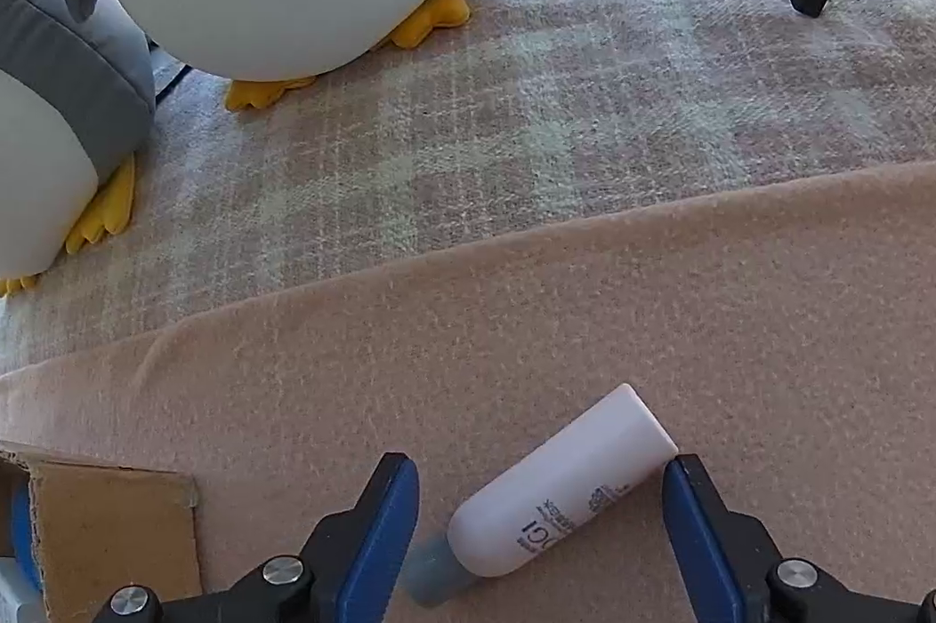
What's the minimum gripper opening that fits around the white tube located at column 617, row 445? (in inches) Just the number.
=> 0.8
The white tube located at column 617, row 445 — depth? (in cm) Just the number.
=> 11.2
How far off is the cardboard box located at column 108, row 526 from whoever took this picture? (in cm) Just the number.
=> 11.0
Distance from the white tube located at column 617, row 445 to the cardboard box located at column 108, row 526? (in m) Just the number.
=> 0.139
